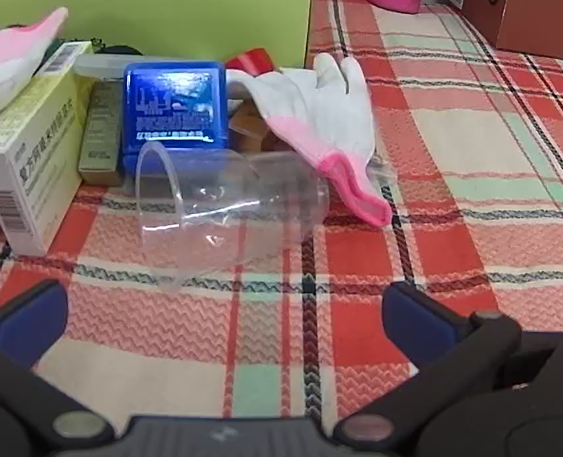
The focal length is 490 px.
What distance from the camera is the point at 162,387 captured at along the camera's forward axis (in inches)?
7.33

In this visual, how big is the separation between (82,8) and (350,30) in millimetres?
258

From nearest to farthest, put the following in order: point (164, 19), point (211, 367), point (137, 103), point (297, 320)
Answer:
point (211, 367), point (297, 320), point (137, 103), point (164, 19)

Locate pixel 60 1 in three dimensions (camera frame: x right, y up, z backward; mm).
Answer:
(-162, 166, -309)

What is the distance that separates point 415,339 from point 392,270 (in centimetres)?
13.2

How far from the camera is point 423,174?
1.002 feet

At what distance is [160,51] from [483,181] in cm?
25.2

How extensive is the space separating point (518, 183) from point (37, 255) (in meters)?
0.294

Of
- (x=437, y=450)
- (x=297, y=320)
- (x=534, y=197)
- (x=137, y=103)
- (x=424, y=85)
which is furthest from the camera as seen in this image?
(x=424, y=85)

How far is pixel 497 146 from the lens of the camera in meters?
0.335

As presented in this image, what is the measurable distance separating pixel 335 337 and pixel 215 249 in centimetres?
6.6

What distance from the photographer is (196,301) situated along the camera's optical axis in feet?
0.720

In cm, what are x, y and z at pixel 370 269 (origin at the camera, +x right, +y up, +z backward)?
(4.4, -2.1, -24.3)

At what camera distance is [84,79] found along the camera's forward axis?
25.6cm

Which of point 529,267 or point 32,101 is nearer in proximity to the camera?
point 32,101

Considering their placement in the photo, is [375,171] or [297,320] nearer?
[297,320]

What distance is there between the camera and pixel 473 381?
7.4cm

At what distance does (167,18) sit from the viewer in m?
0.328

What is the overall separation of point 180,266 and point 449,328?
15.0 cm

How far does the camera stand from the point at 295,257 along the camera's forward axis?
0.804ft

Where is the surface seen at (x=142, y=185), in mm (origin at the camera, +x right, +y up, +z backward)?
(-71, 21, -245)

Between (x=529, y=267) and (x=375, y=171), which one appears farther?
(x=375, y=171)

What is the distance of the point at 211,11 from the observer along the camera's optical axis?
1.070ft
